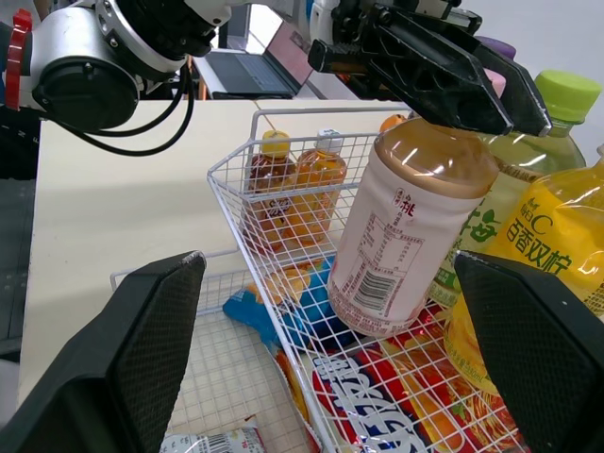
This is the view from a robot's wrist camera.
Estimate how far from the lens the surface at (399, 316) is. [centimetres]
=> The camera sees the surface at (399, 316) at a depth of 21.3 centimetres.
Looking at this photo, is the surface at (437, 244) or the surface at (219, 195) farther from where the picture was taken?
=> Between the surface at (437, 244) and the surface at (219, 195), the one lying at greater depth is the surface at (219, 195).
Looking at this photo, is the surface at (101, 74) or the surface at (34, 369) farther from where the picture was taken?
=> Comparing how far the surface at (101, 74) and the surface at (34, 369) are from the camera, the farther is the surface at (34, 369).
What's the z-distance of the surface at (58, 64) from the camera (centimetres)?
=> The distance between the lens and the surface at (58, 64) is 23.3 centimetres.
